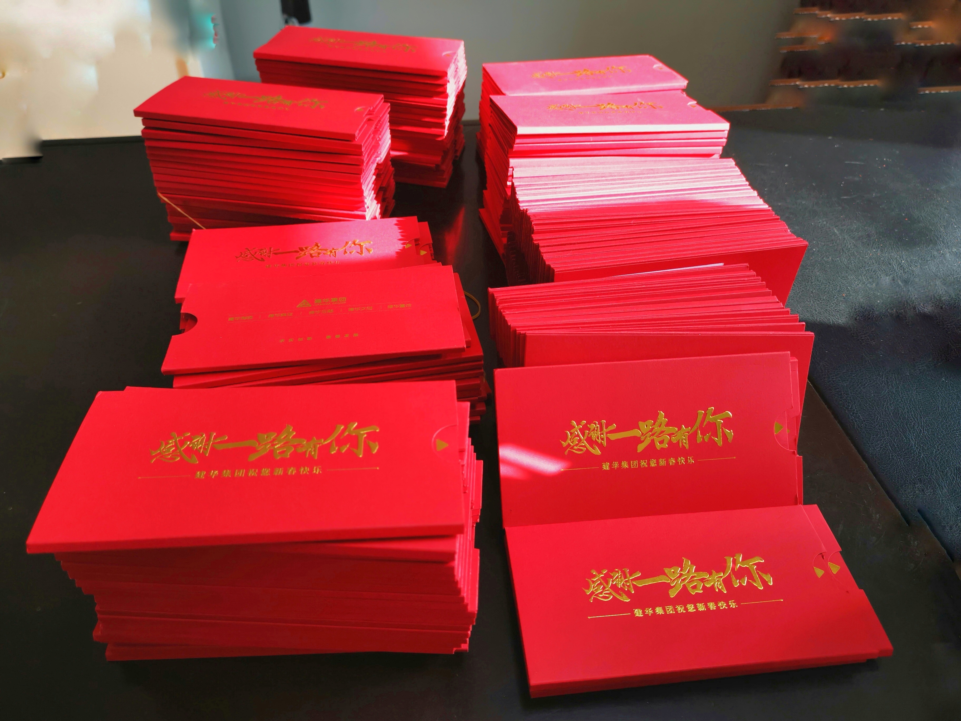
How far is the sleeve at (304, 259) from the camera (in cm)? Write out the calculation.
Edge pixels: (181, 267), (428, 227)
Actual size ~ 18.9 cm
Size in pixels = sqrt((428 - 181)**2 + (267 - 227)**2) = 250 px
Focal length ~ 750 px
Distance from the camera = focal length * actual size / size in pixels = 750 * 18.9 / 250 = 56.7 cm
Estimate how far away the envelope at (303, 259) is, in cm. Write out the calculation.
Edge pixels: (181, 268), (429, 231)
Actual size ~ 19.0 cm
Size in pixels = sqrt((429 - 181)**2 + (268 - 231)**2) = 251 px
Distance from the camera = focal length * actual size / size in pixels = 750 * 19.0 / 251 = 56.8 cm
